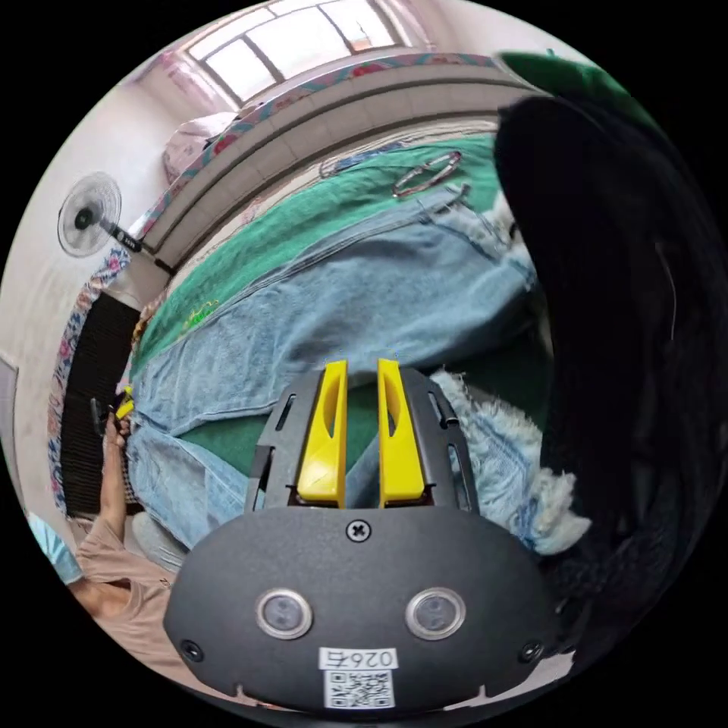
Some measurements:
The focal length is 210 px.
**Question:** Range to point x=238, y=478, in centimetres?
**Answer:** 25.0 centimetres

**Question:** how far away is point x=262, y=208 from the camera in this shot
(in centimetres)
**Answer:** 54.2 centimetres

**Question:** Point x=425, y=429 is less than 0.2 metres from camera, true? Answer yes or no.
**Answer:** yes

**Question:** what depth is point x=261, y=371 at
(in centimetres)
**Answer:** 29.6 centimetres

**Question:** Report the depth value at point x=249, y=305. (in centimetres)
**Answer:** 34.8 centimetres

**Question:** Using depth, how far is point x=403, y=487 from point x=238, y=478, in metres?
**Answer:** 0.296 metres

